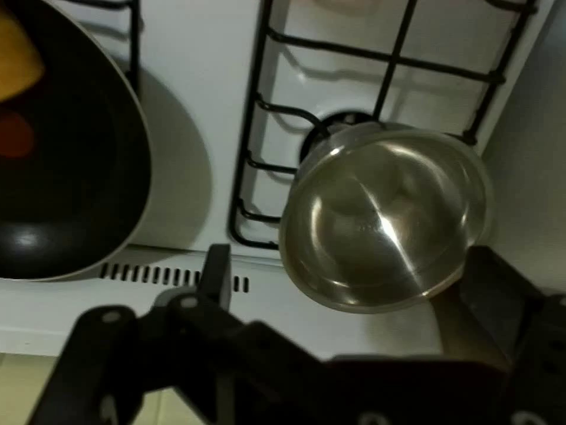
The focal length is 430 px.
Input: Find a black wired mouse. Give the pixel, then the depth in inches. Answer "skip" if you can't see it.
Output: skip
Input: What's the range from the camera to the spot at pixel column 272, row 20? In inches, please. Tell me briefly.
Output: The spot at pixel column 272, row 20 lies at roughly 14.1 inches from the camera.
